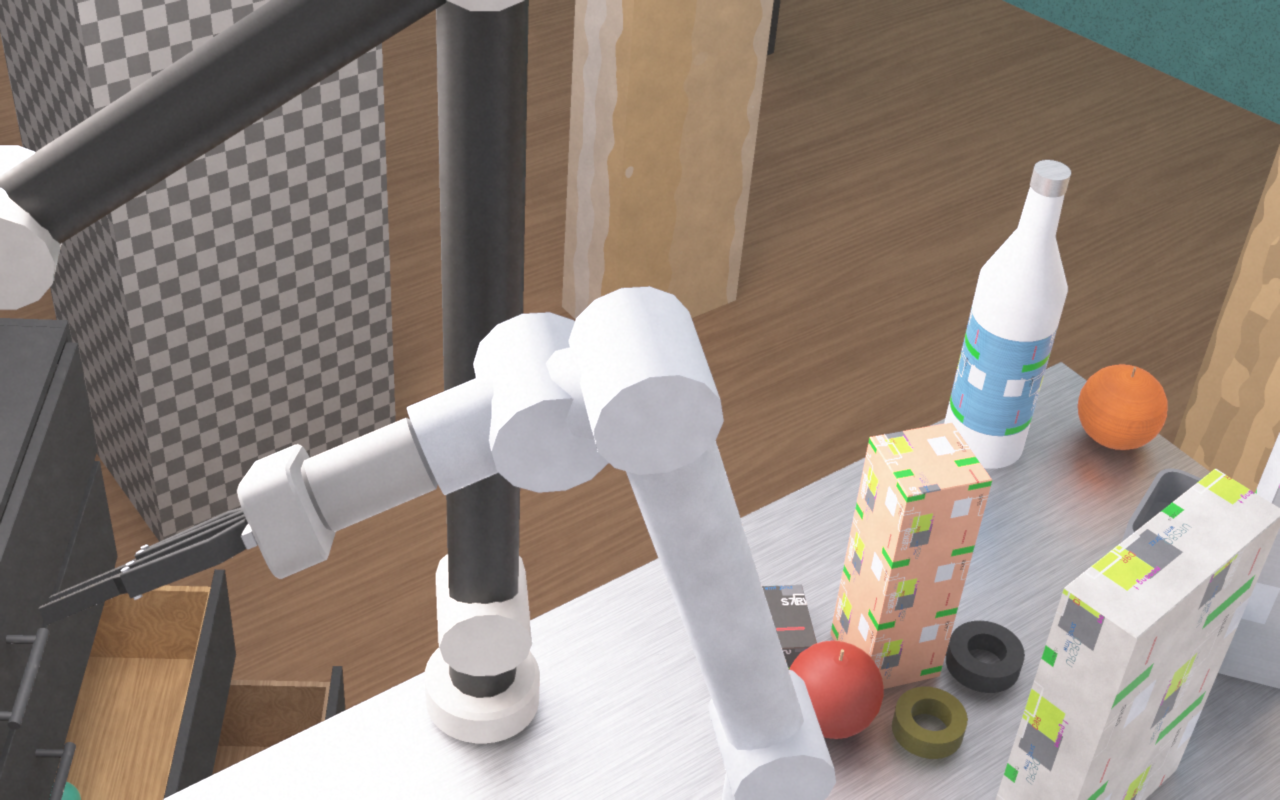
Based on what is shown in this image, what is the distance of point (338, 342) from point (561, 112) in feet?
4.09

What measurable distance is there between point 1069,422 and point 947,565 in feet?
1.32

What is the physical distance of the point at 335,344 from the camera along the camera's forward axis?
265.8 centimetres

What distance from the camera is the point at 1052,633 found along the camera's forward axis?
1.12 meters

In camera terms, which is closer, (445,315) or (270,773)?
(445,315)

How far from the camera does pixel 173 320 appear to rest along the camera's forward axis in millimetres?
2442

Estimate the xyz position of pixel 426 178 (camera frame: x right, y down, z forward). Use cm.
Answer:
(-43.3, -44.9, 352.1)

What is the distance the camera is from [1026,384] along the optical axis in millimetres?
1536

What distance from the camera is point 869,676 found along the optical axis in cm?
131.6

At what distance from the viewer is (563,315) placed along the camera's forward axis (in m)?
3.21

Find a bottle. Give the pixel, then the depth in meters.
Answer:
[1012, 328], 1.494 meters

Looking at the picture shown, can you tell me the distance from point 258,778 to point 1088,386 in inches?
32.46

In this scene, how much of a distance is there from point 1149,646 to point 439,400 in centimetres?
48.4

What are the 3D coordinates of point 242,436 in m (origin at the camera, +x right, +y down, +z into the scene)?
(-0.607, 0.056, 2.649)

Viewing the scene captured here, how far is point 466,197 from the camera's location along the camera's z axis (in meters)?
1.02

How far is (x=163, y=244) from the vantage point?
235.7cm

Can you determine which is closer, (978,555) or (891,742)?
(891,742)

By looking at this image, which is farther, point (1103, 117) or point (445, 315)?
point (1103, 117)
